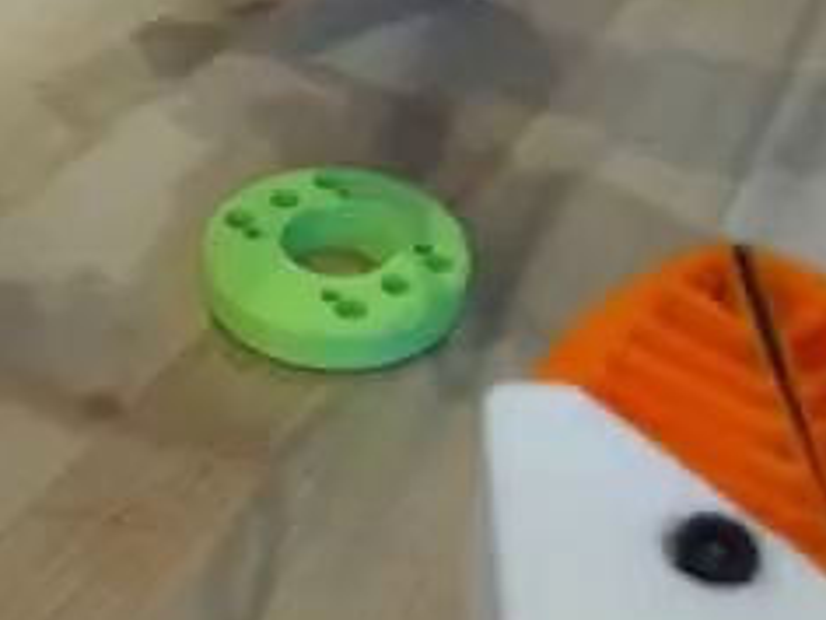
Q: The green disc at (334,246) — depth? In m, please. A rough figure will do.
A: The depth is 0.44m.
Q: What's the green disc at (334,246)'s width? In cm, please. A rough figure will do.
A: The green disc at (334,246): about 9cm.
